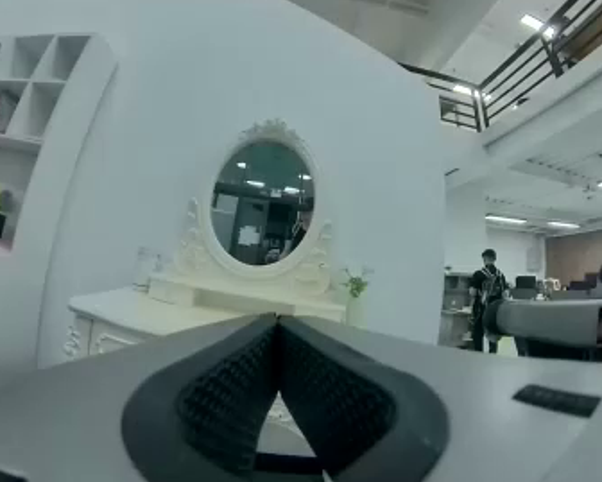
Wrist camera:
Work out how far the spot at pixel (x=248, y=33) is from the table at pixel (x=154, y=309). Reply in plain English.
About 59.0 in, straight-line.
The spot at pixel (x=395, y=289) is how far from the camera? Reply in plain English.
Approximately 48.5 in.
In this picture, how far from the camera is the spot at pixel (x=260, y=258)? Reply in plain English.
It's about 46.4 in away.
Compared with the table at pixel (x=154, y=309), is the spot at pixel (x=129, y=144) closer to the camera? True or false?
False.
